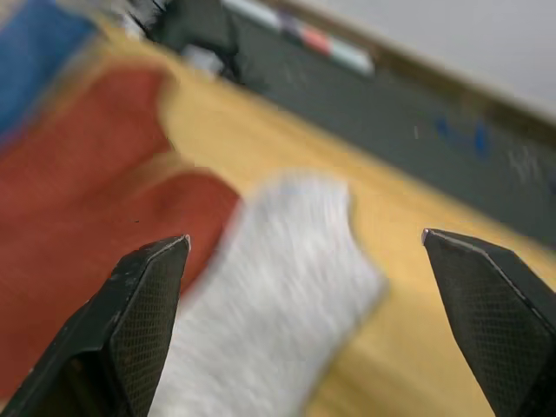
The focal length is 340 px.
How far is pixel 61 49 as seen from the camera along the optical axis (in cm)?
24.1

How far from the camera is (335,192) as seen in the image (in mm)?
180

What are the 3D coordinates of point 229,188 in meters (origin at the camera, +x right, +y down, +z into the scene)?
(-0.026, -0.010, 0.186)

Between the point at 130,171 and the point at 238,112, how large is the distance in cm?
7.4

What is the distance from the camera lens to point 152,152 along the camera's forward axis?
0.659 ft

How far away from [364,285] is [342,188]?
2.09 inches

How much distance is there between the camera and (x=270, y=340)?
14.8 cm

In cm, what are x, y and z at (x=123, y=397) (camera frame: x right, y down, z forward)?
(-2.9, 3.5, 6.2)

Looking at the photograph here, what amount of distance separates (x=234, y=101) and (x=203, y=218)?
87 millimetres

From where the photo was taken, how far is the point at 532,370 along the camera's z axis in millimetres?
60

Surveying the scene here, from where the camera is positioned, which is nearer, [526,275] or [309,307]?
[526,275]

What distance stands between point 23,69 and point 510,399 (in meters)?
0.306

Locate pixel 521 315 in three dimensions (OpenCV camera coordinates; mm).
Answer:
(45, 20, 62)

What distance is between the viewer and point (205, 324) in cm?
14.8

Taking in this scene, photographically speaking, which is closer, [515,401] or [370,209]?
[515,401]

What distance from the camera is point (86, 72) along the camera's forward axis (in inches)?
9.43

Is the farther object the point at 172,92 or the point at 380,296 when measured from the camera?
the point at 172,92

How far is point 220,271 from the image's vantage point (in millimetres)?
161

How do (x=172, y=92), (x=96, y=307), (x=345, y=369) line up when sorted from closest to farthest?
1. (x=96, y=307)
2. (x=345, y=369)
3. (x=172, y=92)

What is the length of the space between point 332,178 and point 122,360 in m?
0.144

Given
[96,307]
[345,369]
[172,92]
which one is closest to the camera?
[96,307]

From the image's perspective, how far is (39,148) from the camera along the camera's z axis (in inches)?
7.88

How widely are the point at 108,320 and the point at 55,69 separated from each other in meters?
0.243
